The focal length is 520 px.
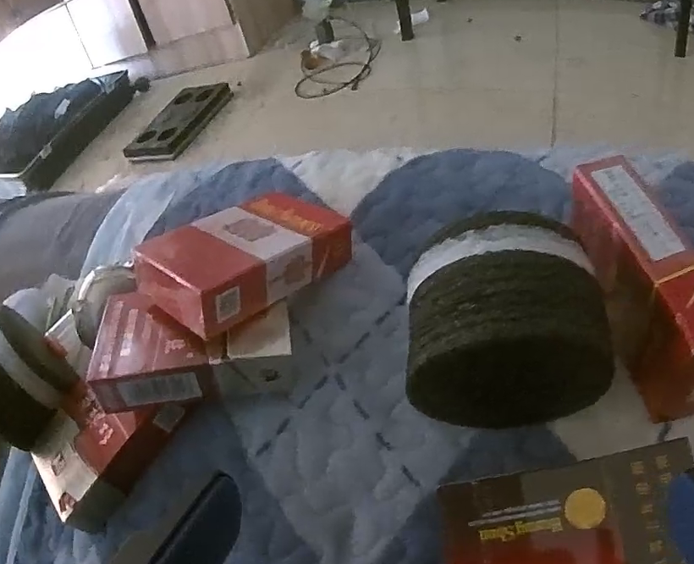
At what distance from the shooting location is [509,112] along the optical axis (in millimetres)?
1158

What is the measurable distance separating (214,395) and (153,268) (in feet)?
0.20

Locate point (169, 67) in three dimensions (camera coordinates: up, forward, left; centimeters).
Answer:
(81.5, 181.1, 70.8)

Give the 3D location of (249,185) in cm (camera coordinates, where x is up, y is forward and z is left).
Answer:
(6.5, 34.6, 6.7)

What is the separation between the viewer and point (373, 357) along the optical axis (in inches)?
9.32

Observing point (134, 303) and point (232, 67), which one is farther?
point (232, 67)

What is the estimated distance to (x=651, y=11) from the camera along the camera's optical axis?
4.372ft

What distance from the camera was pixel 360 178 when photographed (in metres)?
0.32

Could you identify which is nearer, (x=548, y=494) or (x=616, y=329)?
(x=548, y=494)

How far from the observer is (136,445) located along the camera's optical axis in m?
0.23

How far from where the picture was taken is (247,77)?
161.1 centimetres

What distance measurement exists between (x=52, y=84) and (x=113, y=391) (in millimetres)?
2352

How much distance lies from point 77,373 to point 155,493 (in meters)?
0.08

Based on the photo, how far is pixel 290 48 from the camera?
1677mm

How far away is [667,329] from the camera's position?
5.69 inches

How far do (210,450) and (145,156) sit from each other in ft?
4.37

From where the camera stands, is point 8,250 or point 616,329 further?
point 8,250

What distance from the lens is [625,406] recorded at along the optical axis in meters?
0.18

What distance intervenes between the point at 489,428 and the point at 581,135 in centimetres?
104.6

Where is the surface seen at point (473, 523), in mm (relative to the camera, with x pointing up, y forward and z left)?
(-78, 152, -39)

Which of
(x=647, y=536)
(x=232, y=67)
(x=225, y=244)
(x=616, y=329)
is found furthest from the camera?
(x=232, y=67)

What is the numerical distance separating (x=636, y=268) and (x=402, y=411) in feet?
0.37

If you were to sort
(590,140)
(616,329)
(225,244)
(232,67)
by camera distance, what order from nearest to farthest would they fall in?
(616,329)
(225,244)
(590,140)
(232,67)
